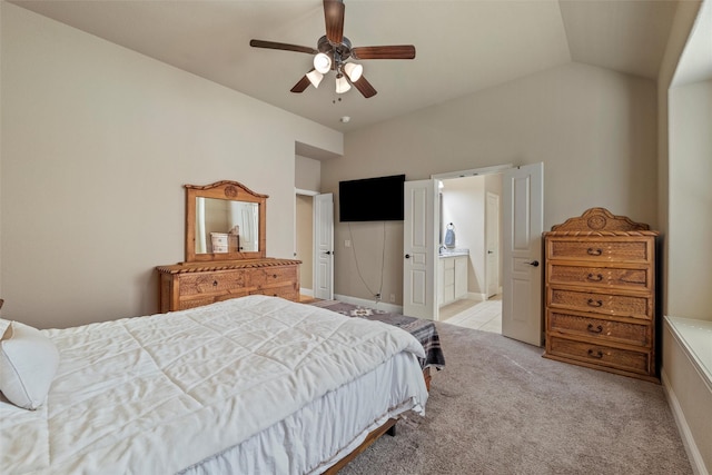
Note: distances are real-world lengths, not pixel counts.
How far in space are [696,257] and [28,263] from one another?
511 centimetres

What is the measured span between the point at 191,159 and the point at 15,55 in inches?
56.5

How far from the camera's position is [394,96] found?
12.8 ft

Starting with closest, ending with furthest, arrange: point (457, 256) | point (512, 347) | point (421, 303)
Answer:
point (512, 347) < point (421, 303) < point (457, 256)

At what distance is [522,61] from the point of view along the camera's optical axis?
3.16 m

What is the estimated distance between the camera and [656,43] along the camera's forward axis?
2.35 m

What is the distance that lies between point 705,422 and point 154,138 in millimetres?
4563

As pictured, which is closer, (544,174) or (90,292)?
(90,292)

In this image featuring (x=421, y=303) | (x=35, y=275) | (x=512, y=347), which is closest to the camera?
(x=35, y=275)

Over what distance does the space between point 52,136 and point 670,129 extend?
4.96 metres

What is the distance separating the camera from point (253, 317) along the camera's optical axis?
1.84m

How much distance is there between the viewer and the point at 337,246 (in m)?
5.44

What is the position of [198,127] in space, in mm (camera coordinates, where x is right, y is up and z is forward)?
(-1809, 1266, 3412)

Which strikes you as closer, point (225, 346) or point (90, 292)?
point (225, 346)

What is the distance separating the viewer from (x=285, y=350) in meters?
1.31

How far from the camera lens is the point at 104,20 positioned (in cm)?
254

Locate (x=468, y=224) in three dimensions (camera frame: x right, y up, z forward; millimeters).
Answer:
(2227, 263, 5855)

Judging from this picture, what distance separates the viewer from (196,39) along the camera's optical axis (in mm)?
2787

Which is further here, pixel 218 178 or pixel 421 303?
pixel 421 303

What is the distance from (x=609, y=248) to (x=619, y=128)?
124 cm

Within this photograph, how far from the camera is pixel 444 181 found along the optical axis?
19.9 feet

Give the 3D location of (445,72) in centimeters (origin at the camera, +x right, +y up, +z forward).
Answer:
(101, 186, 336)

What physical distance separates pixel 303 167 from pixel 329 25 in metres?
3.45
